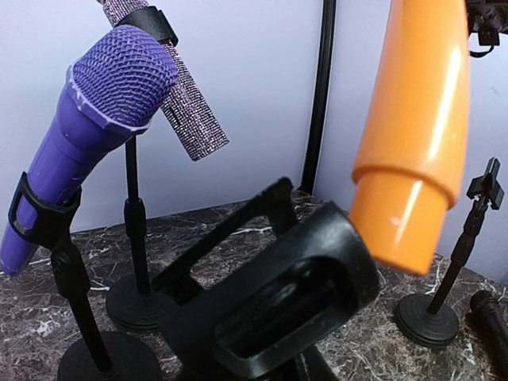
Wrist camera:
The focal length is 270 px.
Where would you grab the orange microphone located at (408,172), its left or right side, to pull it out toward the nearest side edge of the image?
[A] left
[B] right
[B]

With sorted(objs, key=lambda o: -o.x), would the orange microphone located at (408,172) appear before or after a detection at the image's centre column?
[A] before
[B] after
[A]

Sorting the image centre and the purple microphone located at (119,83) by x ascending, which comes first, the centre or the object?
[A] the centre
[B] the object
[B]

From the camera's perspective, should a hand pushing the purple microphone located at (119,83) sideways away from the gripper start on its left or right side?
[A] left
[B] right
[B]

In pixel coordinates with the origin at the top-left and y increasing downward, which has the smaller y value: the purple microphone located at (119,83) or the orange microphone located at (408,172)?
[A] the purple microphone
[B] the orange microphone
[A]

